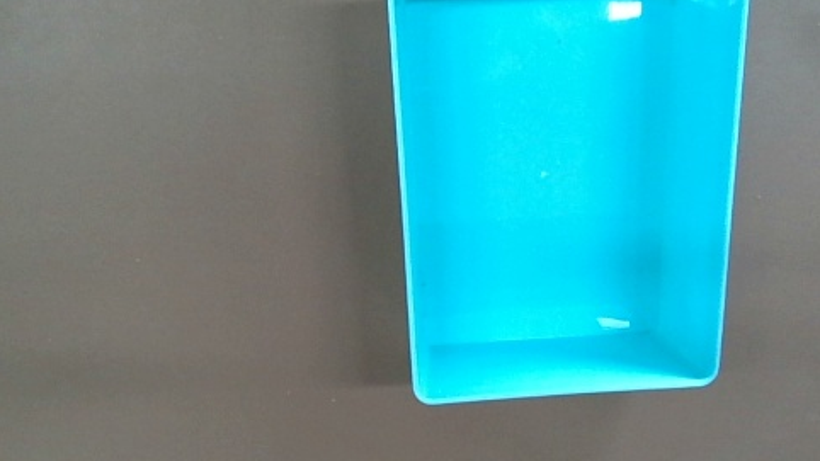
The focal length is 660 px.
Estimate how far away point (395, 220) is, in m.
0.579
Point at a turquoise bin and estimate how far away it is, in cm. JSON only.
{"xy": [569, 75], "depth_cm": 54.5}
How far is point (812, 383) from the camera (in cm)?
63.1
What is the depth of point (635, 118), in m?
0.555
